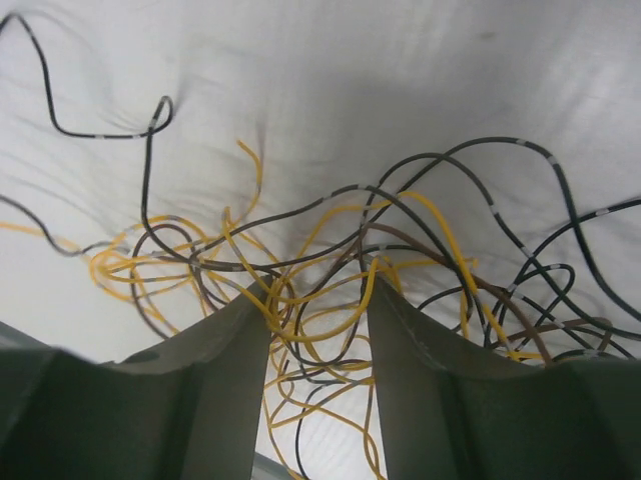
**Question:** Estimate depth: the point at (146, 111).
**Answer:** roughly 146 mm

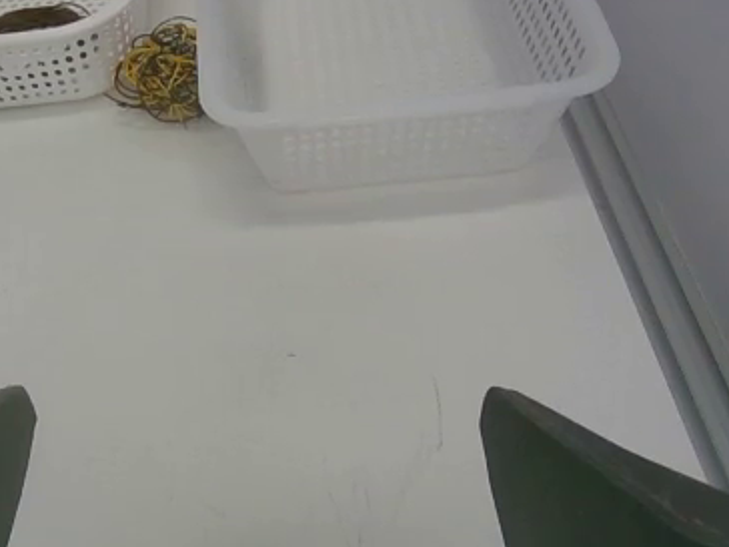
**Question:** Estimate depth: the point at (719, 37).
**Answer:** roughly 542 mm

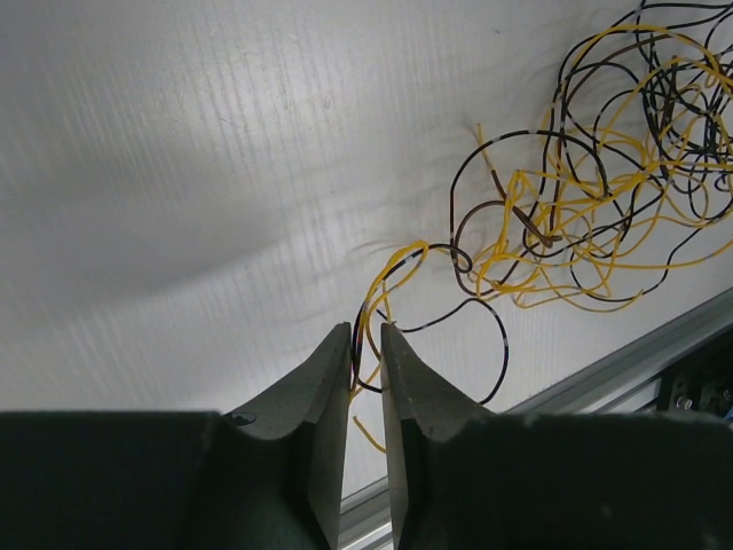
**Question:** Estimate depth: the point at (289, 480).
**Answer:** roughly 49 mm

